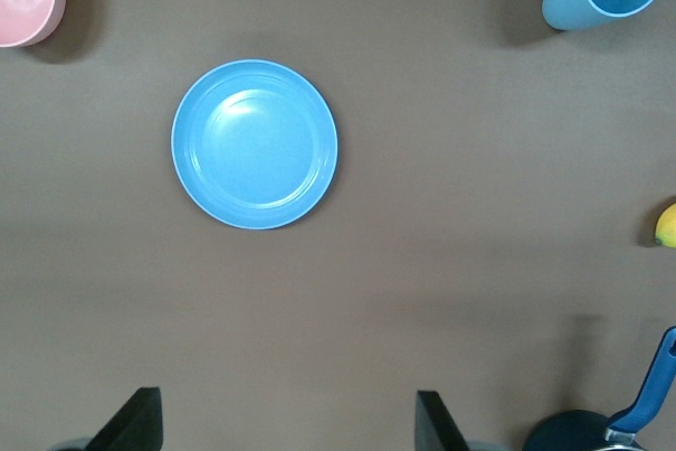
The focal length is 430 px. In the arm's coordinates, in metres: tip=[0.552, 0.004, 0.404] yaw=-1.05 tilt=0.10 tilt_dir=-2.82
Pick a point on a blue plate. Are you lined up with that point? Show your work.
Blue plate: pixel (254, 143)
Spot straight below the gripper: (315, 224)
Offset right in the picture ≈ -0.074 m
Offset up in the picture ≈ 0.102 m
Picture right, in the arm's axes = (cos(yaw), sin(yaw)) = (cos(-1.05), sin(-1.05)) = (0.498, -0.867)
Picture up, in the arm's axes = (-sin(yaw), cos(yaw)) = (0.867, 0.498)
Move = offset right × picture right + offset up × picture up = -0.074 × (0.498, -0.867) + 0.102 × (0.867, 0.498) = (0.052, 0.115) m
Target = tip + move = (0.552, 0.004) + (0.052, 0.115) = (0.604, 0.119) m
Length of the move = √(0.052² + 0.115²) = 0.126 m
Lined up (within 0.02 m)? 0.126 ≥ 0.02, so no
